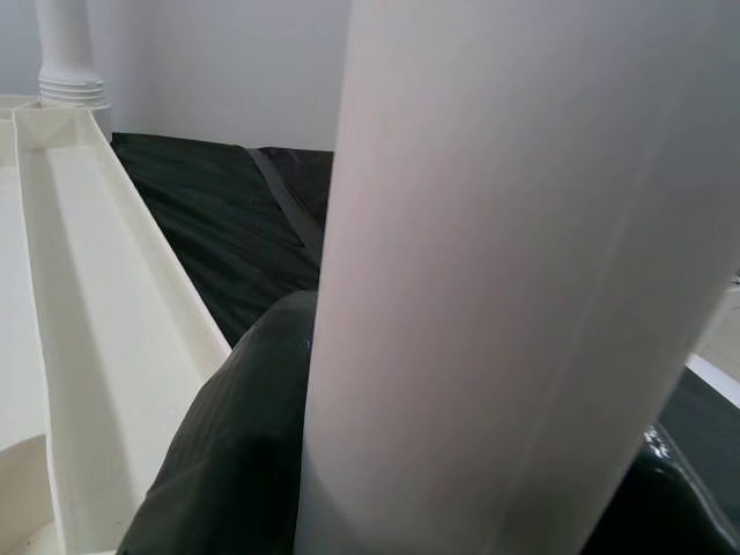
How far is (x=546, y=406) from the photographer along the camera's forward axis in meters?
0.058

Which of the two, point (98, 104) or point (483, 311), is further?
point (98, 104)

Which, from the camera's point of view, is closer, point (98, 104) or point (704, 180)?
point (704, 180)

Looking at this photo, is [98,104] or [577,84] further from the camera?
[98,104]

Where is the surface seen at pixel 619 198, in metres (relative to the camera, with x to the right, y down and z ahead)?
(0.025, -0.007, 0.047)

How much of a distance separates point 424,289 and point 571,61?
0.088 ft

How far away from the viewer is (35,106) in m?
0.425

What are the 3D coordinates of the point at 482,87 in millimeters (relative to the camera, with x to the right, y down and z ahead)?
(11, -18, 45)

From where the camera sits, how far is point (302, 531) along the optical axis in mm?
62

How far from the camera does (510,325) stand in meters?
0.053

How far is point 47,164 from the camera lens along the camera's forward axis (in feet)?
1.078

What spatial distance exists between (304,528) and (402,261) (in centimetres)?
3.8

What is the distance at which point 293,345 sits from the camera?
0.067 metres

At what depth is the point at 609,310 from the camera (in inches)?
2.08

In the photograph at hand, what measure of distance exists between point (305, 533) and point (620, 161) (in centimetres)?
5.8

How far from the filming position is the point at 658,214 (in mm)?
48

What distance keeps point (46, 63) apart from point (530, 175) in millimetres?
536

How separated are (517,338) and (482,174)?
0.019 meters

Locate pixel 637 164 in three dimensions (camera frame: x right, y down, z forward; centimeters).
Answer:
(2.7, -1.1, 4.6)

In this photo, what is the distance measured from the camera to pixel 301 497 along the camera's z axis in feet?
0.199
